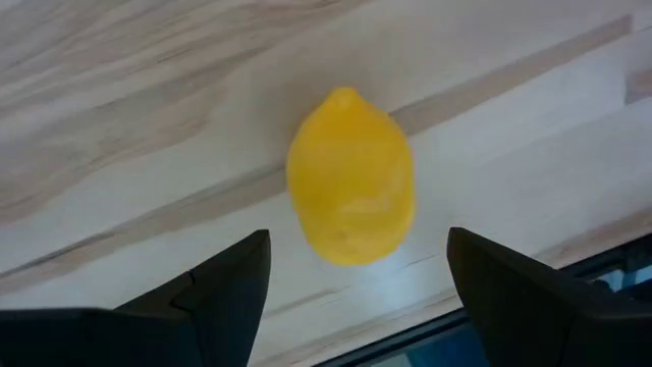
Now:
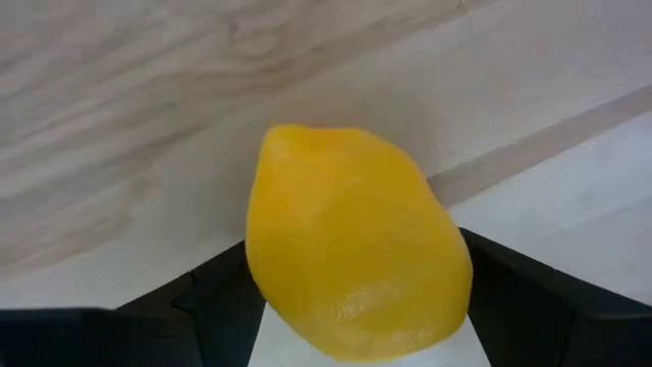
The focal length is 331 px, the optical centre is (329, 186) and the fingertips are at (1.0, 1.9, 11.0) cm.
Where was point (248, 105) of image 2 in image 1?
[301, 33]
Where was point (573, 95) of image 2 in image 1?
[535, 37]
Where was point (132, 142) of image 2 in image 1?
[216, 57]
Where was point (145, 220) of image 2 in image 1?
[221, 121]
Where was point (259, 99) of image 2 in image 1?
[309, 29]
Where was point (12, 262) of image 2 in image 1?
[116, 153]
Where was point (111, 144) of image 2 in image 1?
[200, 58]
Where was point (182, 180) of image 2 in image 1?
[250, 90]
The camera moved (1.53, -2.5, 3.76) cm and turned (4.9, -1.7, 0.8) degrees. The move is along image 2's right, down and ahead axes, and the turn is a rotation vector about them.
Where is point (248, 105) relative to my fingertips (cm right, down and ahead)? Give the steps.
In image 1: (301, 33)
Lens distortion: small
Without the rotation = (301, 33) rotated by (-4.9, 1.7, -0.8) degrees = (310, 67)
Shift in x = 310 - 248 = 62 px
Pixels from centre = 310 - 329 = -19 px
Depth = (focal length * move right - pixels from centre * move ahead) / shift = (331 * 1.53 - (-19) * 3.76) / 62 = (506.43 - (-71.44)) / 62 = 577.87 / 62 = 9.3 cm
Right of the camera = (x - centre x) * depth / focal length = (248 - 329) * 9.3 / 331 = -2.3 cm
Down from the camera = (y - centre y) * depth / focal length = (105 - 186) * 9.3 / 331 = -2.3 cm
From the fingertips = (right, down, depth) - fingertips = (-2.3, -2.3, 9.3) - (1.0, 1.9, 11.0) = (-3.3, -4.2, -1.7) cm
Would the fingertips close on that exact spot? no
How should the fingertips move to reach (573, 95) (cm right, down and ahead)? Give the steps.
In image 1: (535, 37)
Lens distortion: small, but the parallax is too slight for a reliable depth
Estimated depth: about 10.4 cm
Right of the camera = (x - centre x) * depth / focal length = (573 - 329) * 10.4 / 331 = 7.7 cm
Down from the camera = (y - centre y) * depth / focal length = (95 - 186) * 10.4 / 331 = -2.9 cm
From the fingertips = (right, down, depth) - fingertips = (7.7, -2.9, 10.4) - (1.0, 1.9, 11.0) = (6.7, -4.8, -0.6) cm
Would the fingertips close on that exact spot? no
